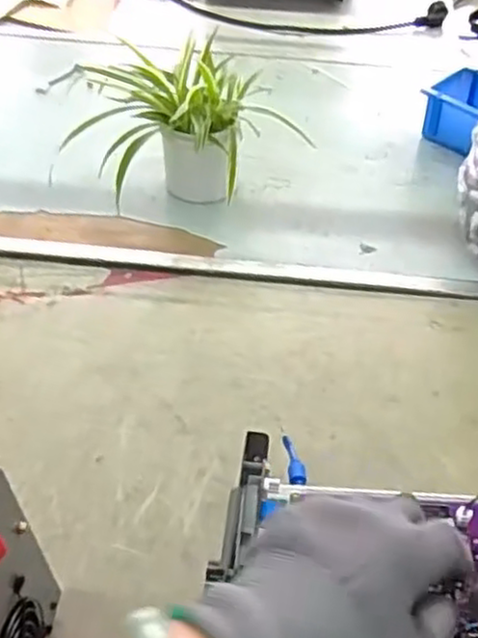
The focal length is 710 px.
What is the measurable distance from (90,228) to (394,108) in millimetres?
486

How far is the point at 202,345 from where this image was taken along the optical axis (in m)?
0.718

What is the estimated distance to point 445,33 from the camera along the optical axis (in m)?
1.221

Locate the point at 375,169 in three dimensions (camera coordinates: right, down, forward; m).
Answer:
(0.179, -0.196, 0.920)

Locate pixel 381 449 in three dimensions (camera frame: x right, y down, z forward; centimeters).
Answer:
(13.0, 11.9, 63.6)

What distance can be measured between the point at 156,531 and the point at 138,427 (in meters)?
0.107

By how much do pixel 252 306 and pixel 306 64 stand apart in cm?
54.5

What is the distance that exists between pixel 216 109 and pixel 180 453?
408 millimetres

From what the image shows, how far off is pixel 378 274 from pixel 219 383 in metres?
0.235

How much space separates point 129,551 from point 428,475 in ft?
0.862

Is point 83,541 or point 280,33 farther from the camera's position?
point 280,33

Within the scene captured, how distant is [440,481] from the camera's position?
609 mm

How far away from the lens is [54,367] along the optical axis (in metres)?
0.708

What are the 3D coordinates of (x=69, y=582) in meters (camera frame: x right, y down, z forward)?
(-0.130, 0.204, 0.550)

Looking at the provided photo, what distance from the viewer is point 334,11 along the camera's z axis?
127.4 cm

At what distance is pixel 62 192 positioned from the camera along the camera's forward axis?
0.865 metres

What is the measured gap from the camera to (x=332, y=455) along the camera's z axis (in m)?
0.627

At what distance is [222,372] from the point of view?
69.6 centimetres

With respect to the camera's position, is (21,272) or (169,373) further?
(21,272)

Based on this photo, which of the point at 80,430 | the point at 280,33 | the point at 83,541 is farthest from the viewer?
the point at 280,33

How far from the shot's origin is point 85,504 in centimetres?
60.3

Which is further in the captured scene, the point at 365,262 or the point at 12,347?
the point at 365,262

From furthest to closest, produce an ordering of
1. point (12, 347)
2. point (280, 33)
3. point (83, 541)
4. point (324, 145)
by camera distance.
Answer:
point (280, 33)
point (324, 145)
point (12, 347)
point (83, 541)
